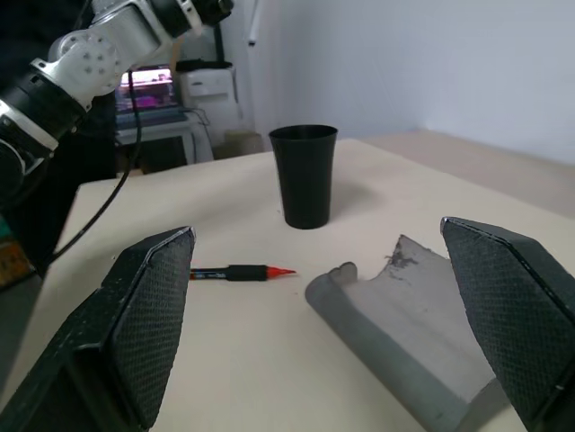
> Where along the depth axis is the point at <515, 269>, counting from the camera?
The point at <515, 269> appears at a camera distance of 70mm.
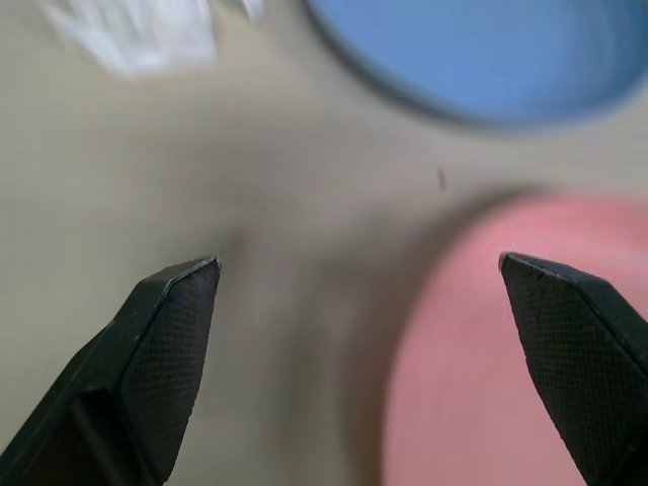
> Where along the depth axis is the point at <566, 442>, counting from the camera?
The point at <566, 442> appears at a camera distance of 74mm.
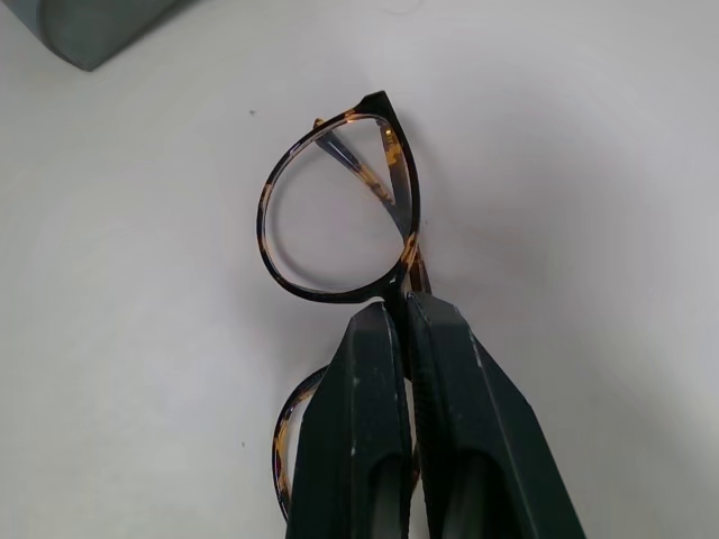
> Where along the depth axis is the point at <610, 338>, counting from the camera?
The point at <610, 338> appears at a camera distance of 114mm.
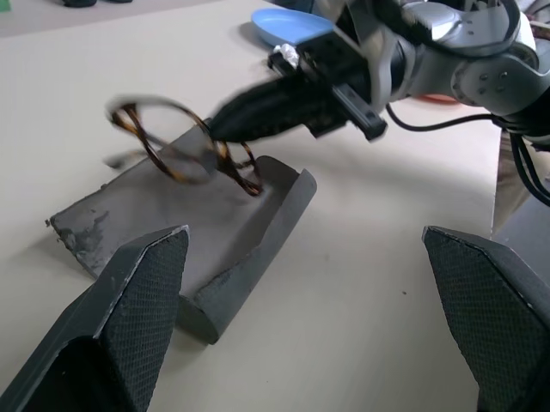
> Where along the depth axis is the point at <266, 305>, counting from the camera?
The point at <266, 305> appears at a camera distance of 211mm.
